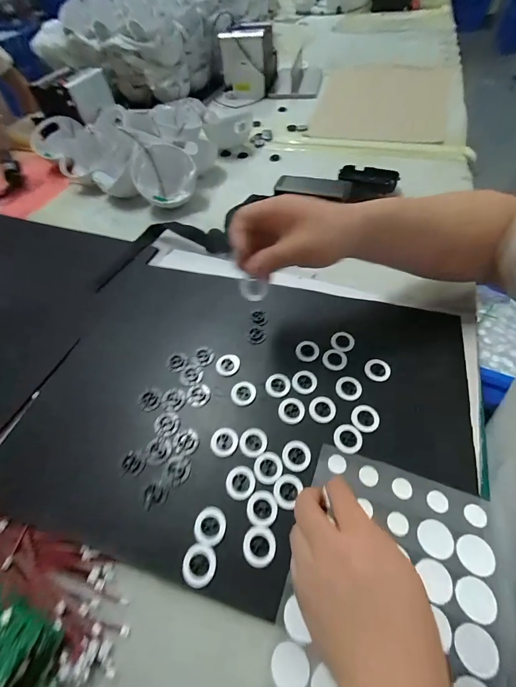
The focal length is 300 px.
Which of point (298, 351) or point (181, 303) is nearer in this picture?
point (298, 351)

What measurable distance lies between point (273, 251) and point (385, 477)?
0.795ft

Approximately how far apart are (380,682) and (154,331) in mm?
478

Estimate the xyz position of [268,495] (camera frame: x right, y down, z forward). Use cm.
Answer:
(1.0, 14.6, 28.5)

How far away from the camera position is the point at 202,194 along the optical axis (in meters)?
0.62

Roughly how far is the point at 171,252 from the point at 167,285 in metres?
0.06

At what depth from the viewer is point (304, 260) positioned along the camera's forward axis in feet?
0.94

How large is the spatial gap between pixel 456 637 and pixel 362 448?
0.478 ft

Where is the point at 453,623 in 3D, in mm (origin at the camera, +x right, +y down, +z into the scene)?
(149, 214, 227)

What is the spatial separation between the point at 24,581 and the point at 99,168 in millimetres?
752

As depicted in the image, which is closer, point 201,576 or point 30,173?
point 201,576

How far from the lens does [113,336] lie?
496mm

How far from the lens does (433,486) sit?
282 mm

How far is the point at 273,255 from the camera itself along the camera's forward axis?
10.95 inches

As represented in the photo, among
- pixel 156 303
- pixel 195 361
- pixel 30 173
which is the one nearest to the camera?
pixel 195 361

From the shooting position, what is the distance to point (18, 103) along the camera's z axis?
93.2cm

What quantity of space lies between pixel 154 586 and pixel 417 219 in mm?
430

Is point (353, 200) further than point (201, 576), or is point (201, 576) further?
point (353, 200)

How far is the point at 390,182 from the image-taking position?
1.848 ft

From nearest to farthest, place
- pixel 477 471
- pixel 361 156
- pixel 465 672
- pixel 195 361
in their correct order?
pixel 465 672, pixel 477 471, pixel 195 361, pixel 361 156

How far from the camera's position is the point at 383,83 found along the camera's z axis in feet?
3.29

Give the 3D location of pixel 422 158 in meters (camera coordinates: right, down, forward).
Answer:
(0.349, -0.393, 0.630)

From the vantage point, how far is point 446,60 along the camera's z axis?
1.02 meters
